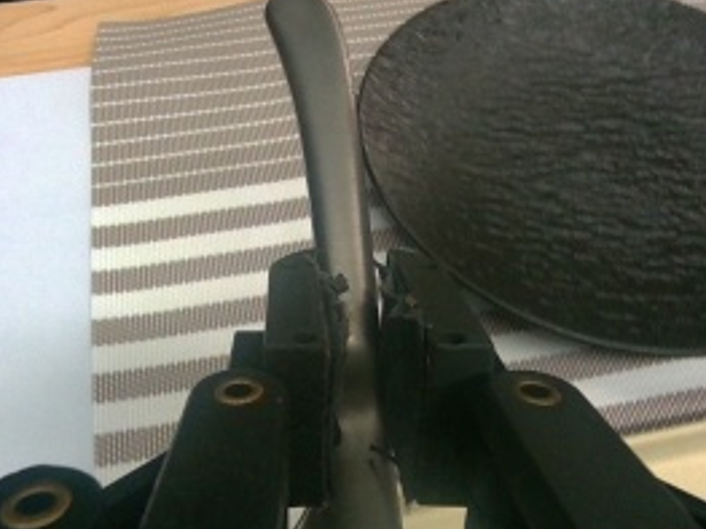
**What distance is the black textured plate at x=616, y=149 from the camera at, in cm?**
27.3 cm

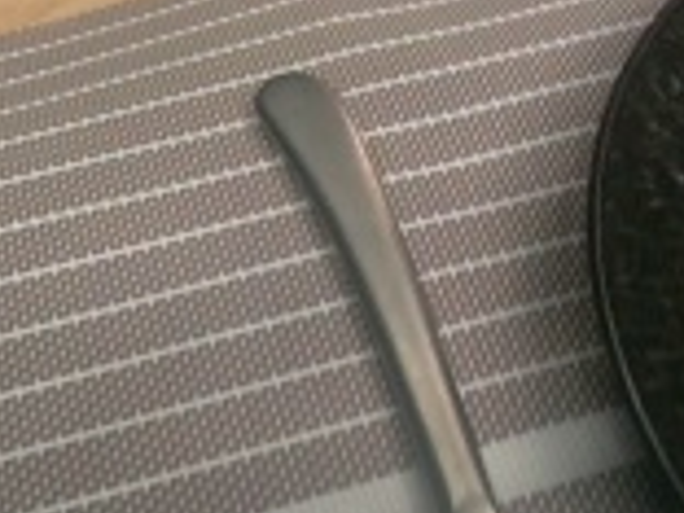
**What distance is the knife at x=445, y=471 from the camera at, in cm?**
17.4 cm

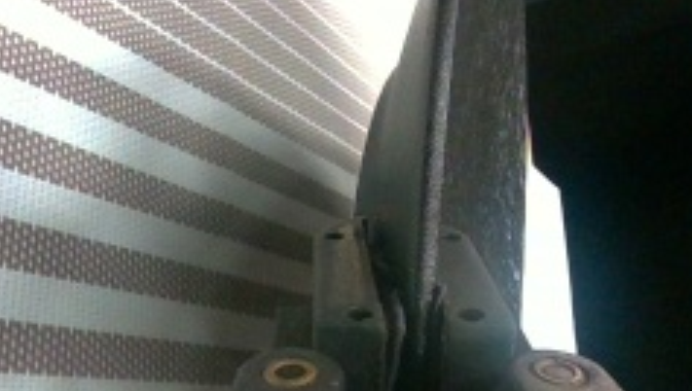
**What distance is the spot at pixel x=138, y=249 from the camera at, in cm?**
16.8 cm

